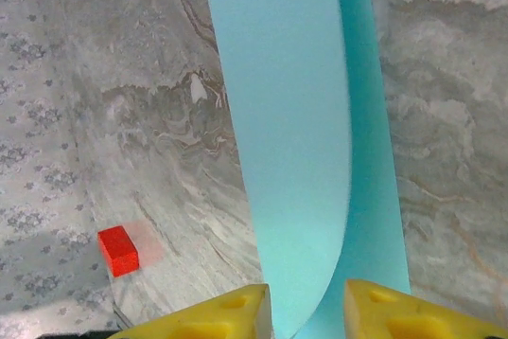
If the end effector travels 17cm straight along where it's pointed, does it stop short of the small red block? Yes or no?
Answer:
Yes
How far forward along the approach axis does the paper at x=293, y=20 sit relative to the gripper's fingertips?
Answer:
Approx. 8.9cm
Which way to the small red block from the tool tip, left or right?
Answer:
Left
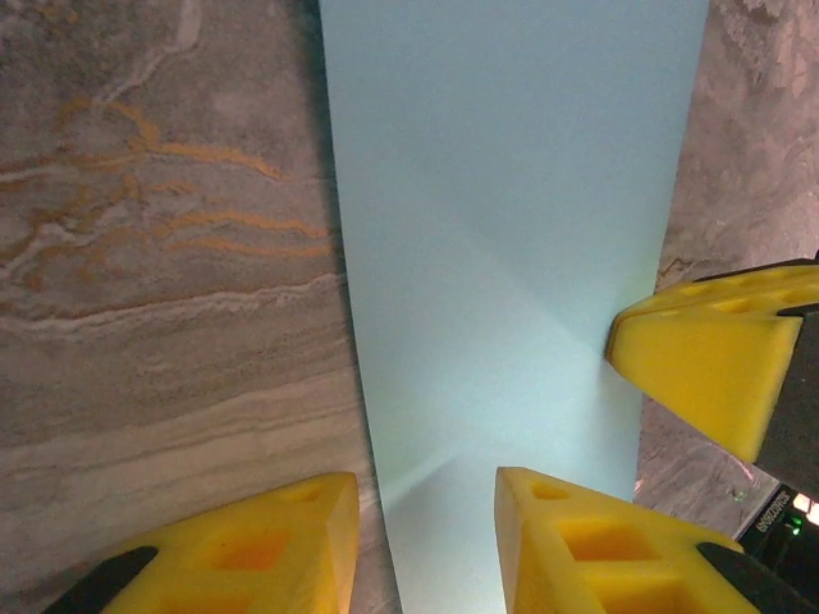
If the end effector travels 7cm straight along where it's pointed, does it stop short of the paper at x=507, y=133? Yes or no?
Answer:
No
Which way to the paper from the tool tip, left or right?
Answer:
Right
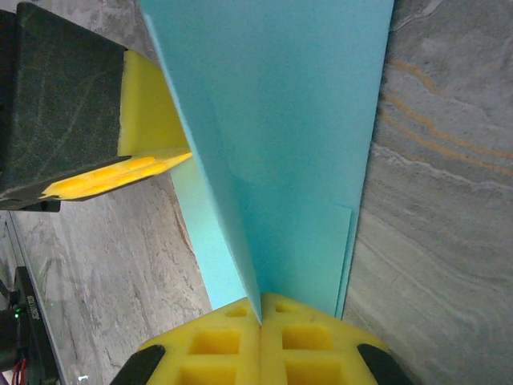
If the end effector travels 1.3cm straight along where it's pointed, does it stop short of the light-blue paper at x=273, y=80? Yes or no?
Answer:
Yes
